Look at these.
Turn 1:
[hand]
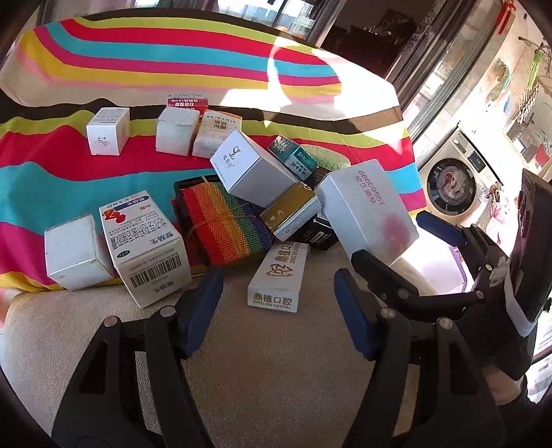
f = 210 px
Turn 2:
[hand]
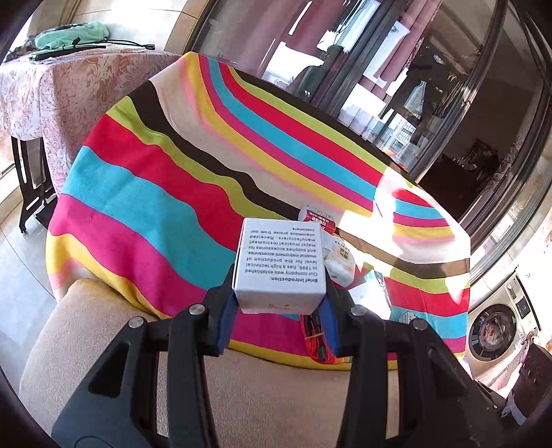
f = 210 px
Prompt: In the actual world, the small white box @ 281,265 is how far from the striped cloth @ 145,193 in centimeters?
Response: ~15.4 centimetres

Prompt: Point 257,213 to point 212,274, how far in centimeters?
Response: ~13.1 centimetres

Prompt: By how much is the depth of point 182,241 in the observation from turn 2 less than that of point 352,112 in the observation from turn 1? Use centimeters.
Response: 24.6 centimetres

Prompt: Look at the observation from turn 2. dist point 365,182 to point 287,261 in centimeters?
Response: ~54.4 centimetres

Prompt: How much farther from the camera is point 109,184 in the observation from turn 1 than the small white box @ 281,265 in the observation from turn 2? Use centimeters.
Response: 5.7 centimetres

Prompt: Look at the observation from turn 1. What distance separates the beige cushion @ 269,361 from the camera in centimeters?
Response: ~11.1 centimetres

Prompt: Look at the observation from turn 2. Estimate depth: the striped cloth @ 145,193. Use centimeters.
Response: ~17.1 centimetres

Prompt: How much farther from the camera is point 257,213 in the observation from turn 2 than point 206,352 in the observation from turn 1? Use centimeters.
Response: 20.7 centimetres

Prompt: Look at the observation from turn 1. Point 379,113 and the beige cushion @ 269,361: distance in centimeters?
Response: ~51.9 centimetres

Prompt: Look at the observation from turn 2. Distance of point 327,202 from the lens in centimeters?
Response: ~46.2 centimetres

